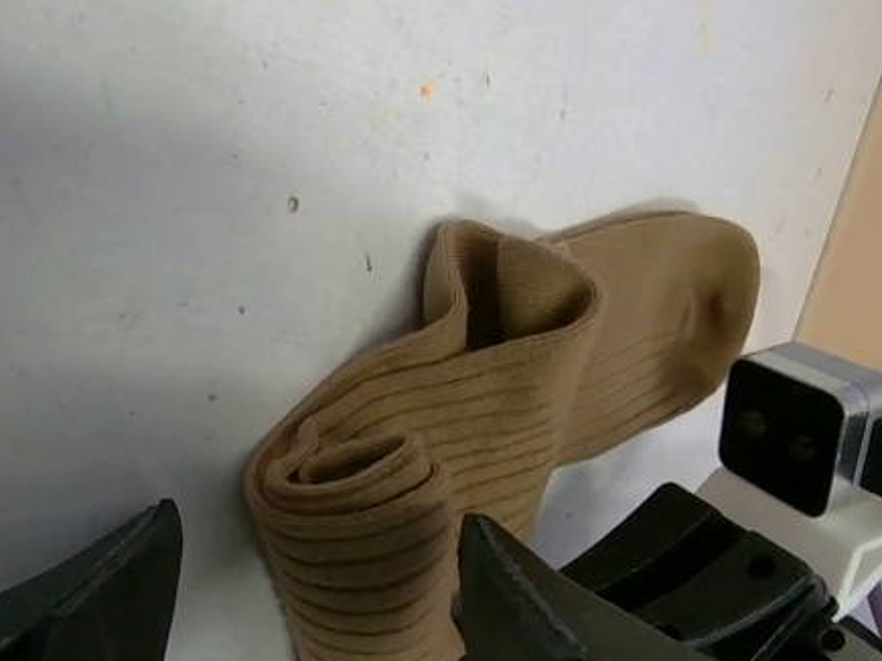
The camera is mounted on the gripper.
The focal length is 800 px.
Question: can u tell if the ribbed tan-brown fabric sock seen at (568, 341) is left or right of gripper
Answer: right

Question: how far forward along the gripper's pointing direction is the ribbed tan-brown fabric sock relative to the finger tips
Use meters. A rough figure will do. Number only.
Answer: 0.05

